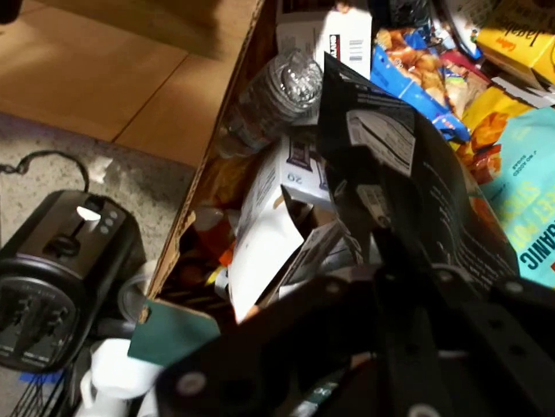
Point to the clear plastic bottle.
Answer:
(280, 95)

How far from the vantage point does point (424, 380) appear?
2.95 inches

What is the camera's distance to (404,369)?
7.9cm

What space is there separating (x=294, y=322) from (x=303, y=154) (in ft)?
1.466

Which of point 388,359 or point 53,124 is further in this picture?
point 53,124

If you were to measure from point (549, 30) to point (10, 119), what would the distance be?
759mm

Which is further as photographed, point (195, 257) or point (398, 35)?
point (195, 257)

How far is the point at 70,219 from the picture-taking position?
27.18 inches

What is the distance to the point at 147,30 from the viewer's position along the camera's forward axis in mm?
1393

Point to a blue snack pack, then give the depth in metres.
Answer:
(419, 84), 0.482 metres

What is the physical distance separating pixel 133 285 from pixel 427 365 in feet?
2.645

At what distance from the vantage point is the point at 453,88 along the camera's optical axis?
542 mm

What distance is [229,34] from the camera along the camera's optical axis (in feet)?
4.585

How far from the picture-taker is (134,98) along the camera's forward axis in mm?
980

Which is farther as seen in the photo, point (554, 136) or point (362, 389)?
point (554, 136)

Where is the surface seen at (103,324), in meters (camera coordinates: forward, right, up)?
(0.853, -0.333, -0.223)

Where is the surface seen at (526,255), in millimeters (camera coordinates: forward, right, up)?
(469, 288, -54)

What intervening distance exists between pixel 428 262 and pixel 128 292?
76.5cm

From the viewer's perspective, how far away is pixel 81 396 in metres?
0.869
